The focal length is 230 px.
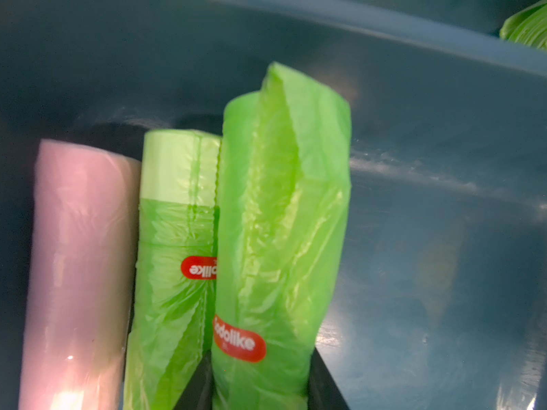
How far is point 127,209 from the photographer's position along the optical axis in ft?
0.31

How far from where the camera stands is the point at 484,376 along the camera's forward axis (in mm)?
178

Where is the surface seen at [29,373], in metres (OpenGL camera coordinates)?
(-0.104, -0.067, -0.086)

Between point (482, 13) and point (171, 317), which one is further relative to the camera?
point (482, 13)

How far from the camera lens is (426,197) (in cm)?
15.7

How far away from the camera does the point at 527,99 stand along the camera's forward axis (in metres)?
0.10

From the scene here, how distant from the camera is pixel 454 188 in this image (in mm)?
161

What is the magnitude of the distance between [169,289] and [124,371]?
5.5 cm

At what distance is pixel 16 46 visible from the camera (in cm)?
7.0

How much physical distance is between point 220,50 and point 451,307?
206 mm

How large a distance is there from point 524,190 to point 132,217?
0.24 m

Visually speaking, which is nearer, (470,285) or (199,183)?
(199,183)

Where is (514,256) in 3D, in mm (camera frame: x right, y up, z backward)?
(170, -34, -176)

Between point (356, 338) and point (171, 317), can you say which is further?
point (356, 338)

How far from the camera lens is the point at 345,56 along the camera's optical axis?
0.261 feet

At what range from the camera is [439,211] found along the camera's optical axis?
16.2 cm

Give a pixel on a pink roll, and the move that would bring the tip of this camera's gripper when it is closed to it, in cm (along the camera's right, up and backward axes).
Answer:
(79, 266), offset (-7.3, 3.1, 0.5)

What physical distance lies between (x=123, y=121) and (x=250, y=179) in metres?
0.10
